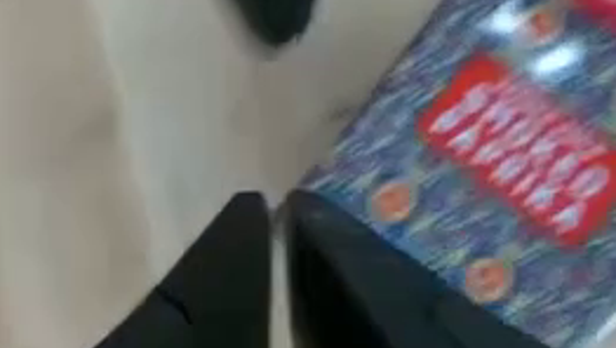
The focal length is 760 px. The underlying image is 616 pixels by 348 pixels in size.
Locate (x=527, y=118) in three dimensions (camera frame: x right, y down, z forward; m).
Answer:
(0.041, -0.011, 0.151)

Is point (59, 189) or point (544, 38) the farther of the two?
point (59, 189)

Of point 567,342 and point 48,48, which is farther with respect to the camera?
point 48,48

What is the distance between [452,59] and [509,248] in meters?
0.038

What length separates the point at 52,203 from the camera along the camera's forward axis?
0.209 m

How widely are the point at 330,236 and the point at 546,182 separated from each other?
0.239ft

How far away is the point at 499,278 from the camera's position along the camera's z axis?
0.491ft

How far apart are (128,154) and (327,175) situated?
7.4cm

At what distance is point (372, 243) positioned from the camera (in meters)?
0.089

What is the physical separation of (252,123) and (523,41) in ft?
0.254

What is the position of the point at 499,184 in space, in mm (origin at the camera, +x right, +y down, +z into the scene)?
(36, 2, 151)

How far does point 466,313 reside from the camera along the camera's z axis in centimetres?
7.3

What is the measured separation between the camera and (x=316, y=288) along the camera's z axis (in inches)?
3.46

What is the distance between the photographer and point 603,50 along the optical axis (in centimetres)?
15.0

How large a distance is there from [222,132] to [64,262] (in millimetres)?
56

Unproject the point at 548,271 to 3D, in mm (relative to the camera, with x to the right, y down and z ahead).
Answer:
(44, 17, 149)

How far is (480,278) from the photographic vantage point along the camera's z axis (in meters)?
0.150

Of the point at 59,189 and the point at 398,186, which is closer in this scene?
the point at 398,186

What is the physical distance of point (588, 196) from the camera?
0.149 metres

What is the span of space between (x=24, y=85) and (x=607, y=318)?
0.159 meters

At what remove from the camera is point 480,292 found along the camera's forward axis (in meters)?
0.150
